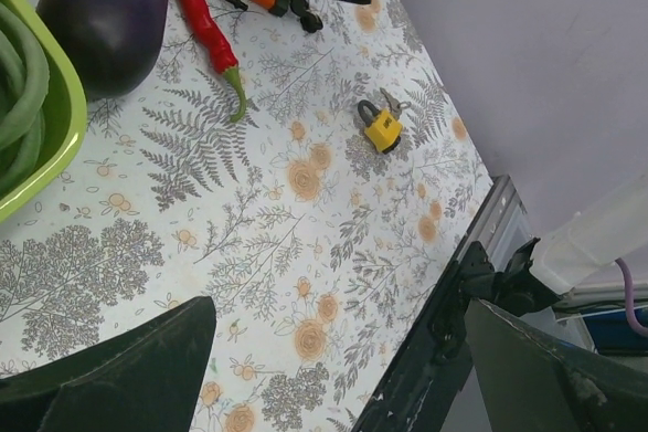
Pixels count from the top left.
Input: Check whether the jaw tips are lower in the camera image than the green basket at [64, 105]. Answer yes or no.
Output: Yes.
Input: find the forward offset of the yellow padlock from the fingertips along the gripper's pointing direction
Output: 384 millimetres in the pointing direction.
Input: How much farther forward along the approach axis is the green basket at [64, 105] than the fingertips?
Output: About 150 millimetres.
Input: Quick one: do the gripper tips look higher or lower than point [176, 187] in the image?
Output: In the image, the gripper tips appear lower than point [176, 187].
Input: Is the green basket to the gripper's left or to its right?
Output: For the green basket, it's left.
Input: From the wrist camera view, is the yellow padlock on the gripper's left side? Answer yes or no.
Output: No
